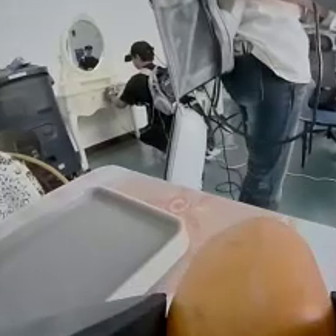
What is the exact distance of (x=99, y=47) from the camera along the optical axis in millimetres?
2726

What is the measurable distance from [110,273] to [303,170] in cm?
180.0

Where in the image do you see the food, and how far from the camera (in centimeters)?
[252, 325], 6.5 centimeters

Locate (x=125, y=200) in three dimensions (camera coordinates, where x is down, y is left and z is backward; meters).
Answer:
(0.045, 0.060, -0.334)

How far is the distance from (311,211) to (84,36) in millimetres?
2893

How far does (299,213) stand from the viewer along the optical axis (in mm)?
1218

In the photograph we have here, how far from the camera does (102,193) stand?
1.233 ft

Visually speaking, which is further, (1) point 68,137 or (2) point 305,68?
(1) point 68,137

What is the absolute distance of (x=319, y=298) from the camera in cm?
6.8

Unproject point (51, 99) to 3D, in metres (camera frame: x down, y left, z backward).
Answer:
(-0.536, 0.935, -1.861)

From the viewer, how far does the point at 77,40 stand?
8.316ft

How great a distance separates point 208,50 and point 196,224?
404 millimetres

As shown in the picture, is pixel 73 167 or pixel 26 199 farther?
pixel 73 167

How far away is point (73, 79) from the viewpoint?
259.6cm

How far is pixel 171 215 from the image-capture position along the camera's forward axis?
271mm

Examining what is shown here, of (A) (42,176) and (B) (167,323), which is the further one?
(A) (42,176)

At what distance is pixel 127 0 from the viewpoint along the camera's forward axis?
278.9 centimetres

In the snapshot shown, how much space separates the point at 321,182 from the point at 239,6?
1.45 metres
